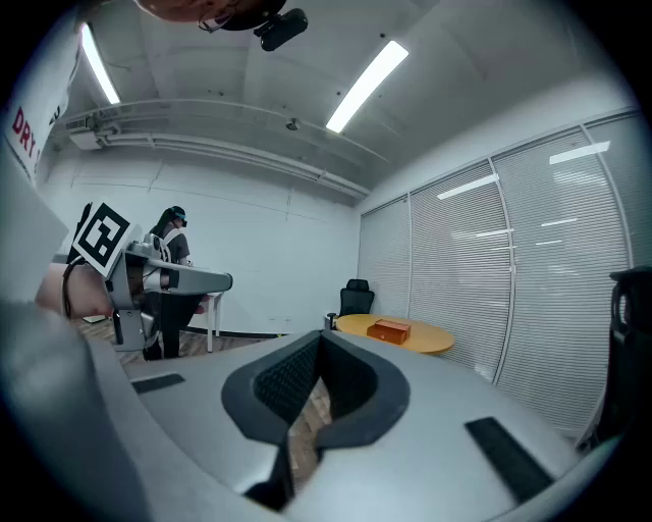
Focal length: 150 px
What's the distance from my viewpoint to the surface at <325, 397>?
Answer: about 1.17m
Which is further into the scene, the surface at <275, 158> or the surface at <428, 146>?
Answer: the surface at <275, 158>
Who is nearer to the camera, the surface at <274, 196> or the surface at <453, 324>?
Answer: the surface at <453, 324>
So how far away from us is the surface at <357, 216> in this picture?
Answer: about 3.12m
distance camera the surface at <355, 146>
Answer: about 2.56m
